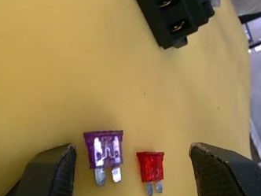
When you look at this photo, can you tell me which of the two, the purple fuse located at 104,153 or the red fuse located at 150,168, is positioned farther away from the camera that took it?
A) the purple fuse B) the red fuse
B) the red fuse
Give me the range from the camera to point 93,185.
A) 10.0 centimeters B) 4.9 centimeters
A) 10.0 centimeters
Tell me the distance between the camera and point 105,179.
A) 6.6 centimeters B) 16.8 centimeters C) 4.1 centimeters D) 10.5 centimeters
D) 10.5 centimeters
how far away is point 129,146 from the camera in this shot
A) 6.8 centimeters B) 12.6 centimeters C) 1.9 centimeters D) 3.6 centimeters
B) 12.6 centimeters
How far is the red fuse located at 150,168 from the purple fuse located at 104,153?
A) 3.4 centimeters B) 6.3 centimeters C) 1.0 centimeters D) 1.8 centimeters
A) 3.4 centimeters
Which sits closer to the camera, point 180,72 or point 193,164, in this frame?
A) point 193,164 B) point 180,72
A) point 193,164
